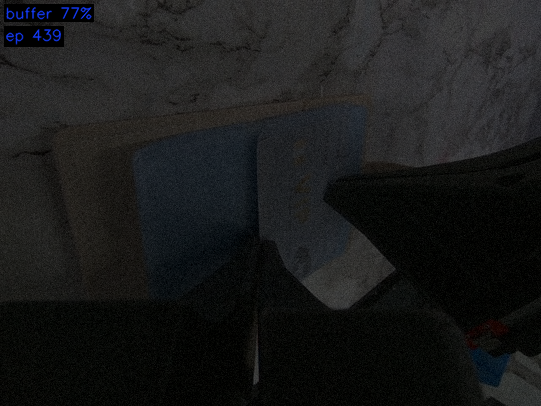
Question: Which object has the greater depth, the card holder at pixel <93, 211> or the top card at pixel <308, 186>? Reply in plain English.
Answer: The farther one is the top card.

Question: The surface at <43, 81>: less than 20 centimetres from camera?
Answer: Yes.

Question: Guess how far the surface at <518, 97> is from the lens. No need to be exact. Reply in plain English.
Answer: Close to 46 centimetres.

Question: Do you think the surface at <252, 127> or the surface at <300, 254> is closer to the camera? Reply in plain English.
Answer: Closer: the surface at <252, 127>

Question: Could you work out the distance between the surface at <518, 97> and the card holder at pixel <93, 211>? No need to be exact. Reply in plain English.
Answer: About 57 centimetres apart.

